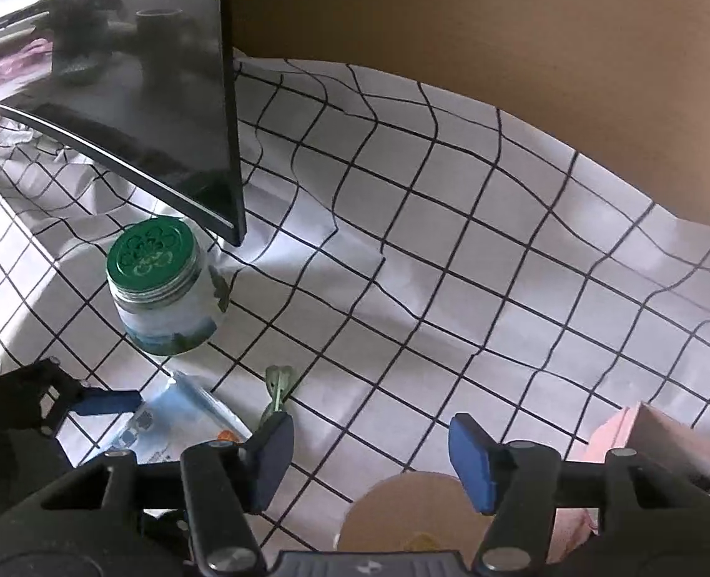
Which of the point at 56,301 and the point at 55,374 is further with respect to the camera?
the point at 56,301

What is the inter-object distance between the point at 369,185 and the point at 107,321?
23.7 cm

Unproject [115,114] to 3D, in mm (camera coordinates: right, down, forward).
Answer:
(-168, -124, 281)

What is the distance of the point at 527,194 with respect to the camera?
0.281 m

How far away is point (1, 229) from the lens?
35.4 cm

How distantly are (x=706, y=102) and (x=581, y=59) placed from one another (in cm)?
7.7

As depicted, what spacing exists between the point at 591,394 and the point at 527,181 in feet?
0.536

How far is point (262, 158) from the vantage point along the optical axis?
14.40 inches

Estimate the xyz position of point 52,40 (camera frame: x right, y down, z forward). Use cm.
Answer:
(-23.8, -19.7, 27.1)

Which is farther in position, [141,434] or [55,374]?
[141,434]

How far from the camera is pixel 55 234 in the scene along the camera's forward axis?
0.347m

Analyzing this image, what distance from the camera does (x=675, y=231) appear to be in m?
0.200

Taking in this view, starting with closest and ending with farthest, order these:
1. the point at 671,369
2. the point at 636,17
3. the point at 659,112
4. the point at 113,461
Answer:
the point at 113,461 → the point at 636,17 → the point at 659,112 → the point at 671,369

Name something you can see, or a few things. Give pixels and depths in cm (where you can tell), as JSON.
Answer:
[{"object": "hair tie", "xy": [279, 385]}, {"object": "pack", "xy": [176, 423], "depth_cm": 28.4}, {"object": "dark monitor", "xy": [101, 67], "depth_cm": 25.5}]

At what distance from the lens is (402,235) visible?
0.309 meters

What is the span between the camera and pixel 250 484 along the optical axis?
0.089 m

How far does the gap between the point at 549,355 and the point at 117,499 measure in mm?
301

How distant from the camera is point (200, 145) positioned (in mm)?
243
